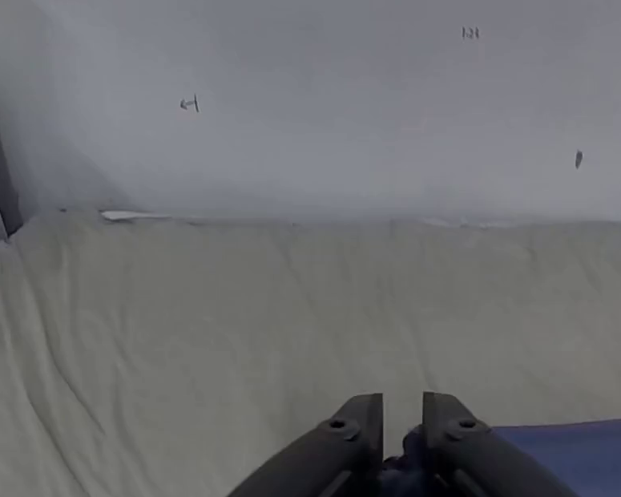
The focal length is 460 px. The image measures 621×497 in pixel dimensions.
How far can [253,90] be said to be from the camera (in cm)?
100.5

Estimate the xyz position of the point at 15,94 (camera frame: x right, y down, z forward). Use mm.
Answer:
(-833, -387, 1064)

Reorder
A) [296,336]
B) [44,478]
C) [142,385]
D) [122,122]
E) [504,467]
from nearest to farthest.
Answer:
[504,467] → [44,478] → [142,385] → [296,336] → [122,122]

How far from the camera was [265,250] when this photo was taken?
3.198 feet

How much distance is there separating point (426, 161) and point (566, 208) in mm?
423

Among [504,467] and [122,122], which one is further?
[122,122]

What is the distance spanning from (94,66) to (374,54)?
68.8 centimetres

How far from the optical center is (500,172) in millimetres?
1053

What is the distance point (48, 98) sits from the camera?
3.487 feet

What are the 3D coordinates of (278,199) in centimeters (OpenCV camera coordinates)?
(-8.2, -12.3, 115.3)

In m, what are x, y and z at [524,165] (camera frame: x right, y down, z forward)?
(0.529, -0.203, 1.035)

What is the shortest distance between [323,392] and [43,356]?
1.571 ft

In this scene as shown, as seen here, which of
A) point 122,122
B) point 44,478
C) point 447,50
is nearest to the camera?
point 44,478

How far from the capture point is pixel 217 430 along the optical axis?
61.1 cm

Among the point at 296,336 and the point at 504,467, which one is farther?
the point at 296,336

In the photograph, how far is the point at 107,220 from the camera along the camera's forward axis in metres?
1.066

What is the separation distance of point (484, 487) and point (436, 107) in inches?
39.89

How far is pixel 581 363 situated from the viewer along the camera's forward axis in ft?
2.212

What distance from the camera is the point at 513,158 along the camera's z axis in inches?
40.47

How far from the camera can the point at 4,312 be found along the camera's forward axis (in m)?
0.782

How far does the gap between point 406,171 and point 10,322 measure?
3.054 feet

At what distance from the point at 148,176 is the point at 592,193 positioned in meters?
1.186

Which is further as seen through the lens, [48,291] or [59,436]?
[48,291]
